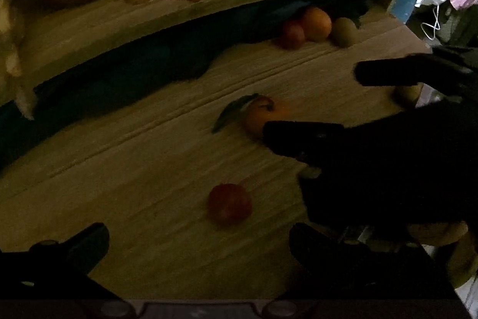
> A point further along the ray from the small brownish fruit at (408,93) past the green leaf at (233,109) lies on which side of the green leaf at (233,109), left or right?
left
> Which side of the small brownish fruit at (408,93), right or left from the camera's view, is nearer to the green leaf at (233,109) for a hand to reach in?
left
